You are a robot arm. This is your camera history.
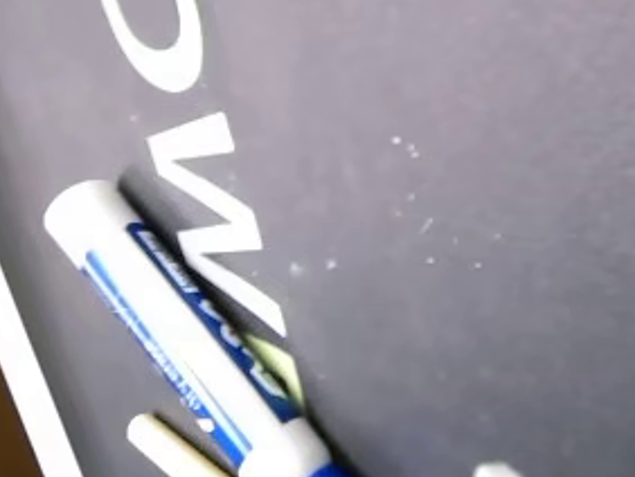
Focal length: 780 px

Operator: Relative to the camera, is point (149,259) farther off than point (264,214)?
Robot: Yep.
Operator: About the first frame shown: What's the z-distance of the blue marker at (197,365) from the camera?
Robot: Estimated at 6.9 inches.
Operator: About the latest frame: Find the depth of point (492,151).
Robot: Somewhere near 3.9 inches.
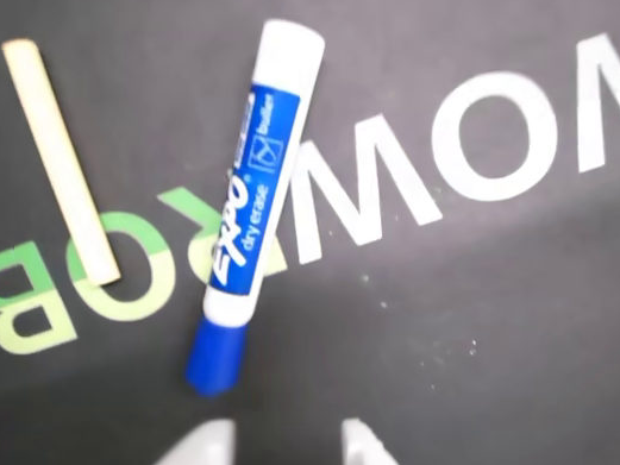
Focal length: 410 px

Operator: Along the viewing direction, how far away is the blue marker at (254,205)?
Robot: Somewhere near 4.8 inches.
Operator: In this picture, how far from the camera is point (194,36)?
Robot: Close to 5.3 inches.
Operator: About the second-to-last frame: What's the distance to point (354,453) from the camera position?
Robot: It's roughly 6.6 inches from the lens.
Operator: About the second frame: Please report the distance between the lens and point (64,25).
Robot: I'd say 5.3 inches.
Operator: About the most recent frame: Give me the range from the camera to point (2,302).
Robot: Somewhere near 6.0 inches.
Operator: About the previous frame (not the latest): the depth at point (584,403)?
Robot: About 4.2 inches.
